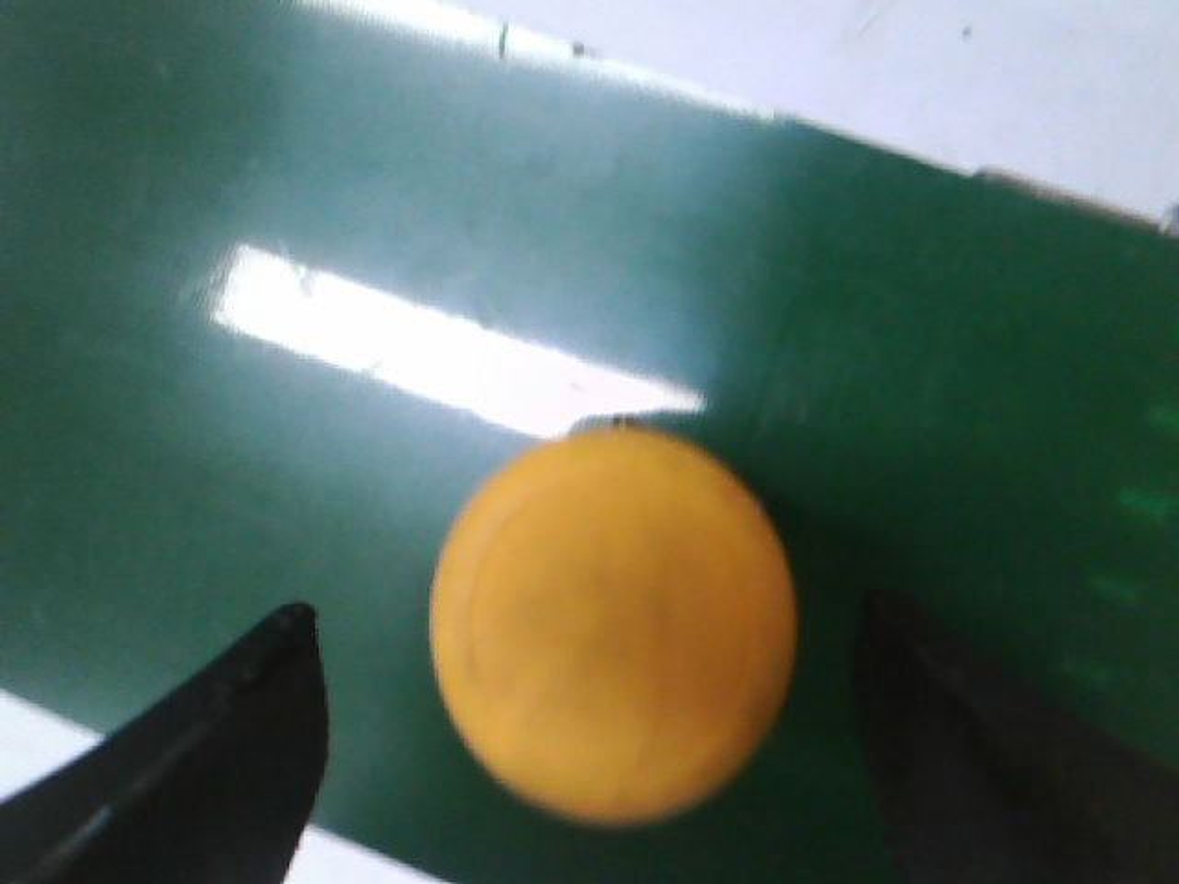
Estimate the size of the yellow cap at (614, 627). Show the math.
True span ≈ 5.0 cm
Edges: (547, 442), (681, 810)
Span in the image = sqrt((681 - 547)^2 + (810 - 442)^2) = 392 px
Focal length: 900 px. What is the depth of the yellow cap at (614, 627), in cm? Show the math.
Distance from the camera = focal length * true span / span in the image = 900 * 5.0 / 392 = 11.5 cm
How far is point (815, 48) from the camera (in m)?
0.171
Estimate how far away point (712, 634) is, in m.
0.113
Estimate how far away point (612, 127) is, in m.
0.167
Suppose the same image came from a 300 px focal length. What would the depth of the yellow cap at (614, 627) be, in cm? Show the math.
Distance from the camera = focal length * true span / span in the image = 300 * 5.0 / 392 = 3.8 cm
